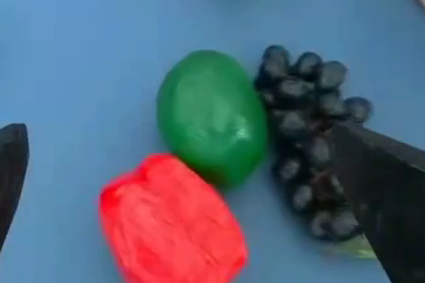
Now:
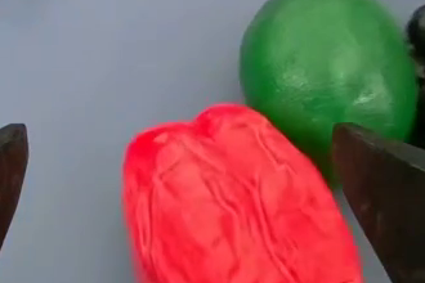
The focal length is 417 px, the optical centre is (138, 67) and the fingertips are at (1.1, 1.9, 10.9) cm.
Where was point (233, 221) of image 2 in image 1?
[173, 234]
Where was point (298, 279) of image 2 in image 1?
[213, 258]
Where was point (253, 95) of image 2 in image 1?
[170, 143]
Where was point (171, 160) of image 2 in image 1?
[129, 204]
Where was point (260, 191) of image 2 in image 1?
[184, 211]
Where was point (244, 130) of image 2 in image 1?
[168, 174]
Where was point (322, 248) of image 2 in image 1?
[225, 236]
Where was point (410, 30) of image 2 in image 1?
[261, 69]
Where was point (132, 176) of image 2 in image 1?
[107, 219]
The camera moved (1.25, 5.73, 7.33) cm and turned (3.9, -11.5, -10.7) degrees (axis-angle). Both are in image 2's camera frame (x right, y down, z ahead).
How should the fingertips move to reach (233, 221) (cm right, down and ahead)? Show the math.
Match in image 1: (173, 234)
Lens distortion: small
Corrected for the turn = (173, 234) rotated by (-3.9, 11.5, 10.7) degrees = (225, 286)
Disparity in y = 286 - 221 = 65 px
Pixels from centre = 286 - 67 = 219 px
Depth = (focal length * move down - pixels from centre * move ahead) / disparity = (417 * 5.73 - 219 * 7.33) / 65 = (2389.41 - 1605.27) / 65 = 784.14 / 65 = 12.1 cm
Right of the camera = (x - centre x) * depth / focal length = (233 - 138) * 12.1 / 417 = 2.8 cm
Down from the camera = (y - centre y) * depth / focal length = (221 - 67) * 12.1 / 417 = 4.5 cm
From the fingertips = (right, down, depth) - fingertips = (2.8, 4.5, 12.1) - (1.1, 1.9, 10.9) = (1.7, 2.6, 1.2) cm
Would the fingertips close on that exact spot? no
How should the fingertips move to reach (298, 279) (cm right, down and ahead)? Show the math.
Match in image 1: (213, 258)
Lens distortion: small
Corrected for the turn = (213, 258) rotated by (-3.9, 11.5, 10.7) degrees = (264, 324)
Disparity in y = 324 - 279 = 45 px
Pixels from centre = 324 - 67 = 257 px
Depth = (focal length * move down - pixels from centre * move ahead) / disparity = (417 * 5.73 - 257 * 7.33) / 45 = (2389.41 - 1883.81) / 45 = 505.6 / 45 = 11.2 cm
Right of the camera = (x - centre x) * depth / focal length = (298 - 138) * 11.2 / 417 = 4.3 cm
Down from the camera = (y - centre y) * depth / focal length = (279 - 67) * 11.2 / 417 = 5.7 cm
From the fingertips = (right, down, depth) - fingertips = (4.3, 5.7, 11.2) - (1.1, 1.9, 10.9) = (3.2, 3.8, 0.3) cm
Would the fingertips close on that exact spot? no
